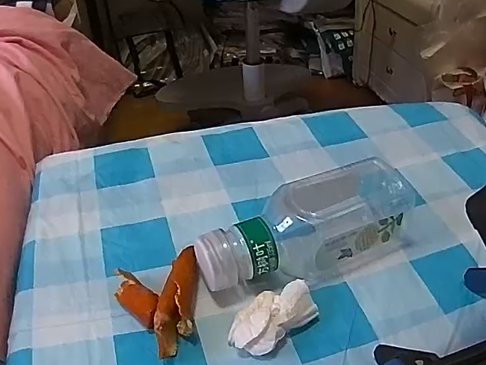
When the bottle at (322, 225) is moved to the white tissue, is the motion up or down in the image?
down
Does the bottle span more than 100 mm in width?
nope
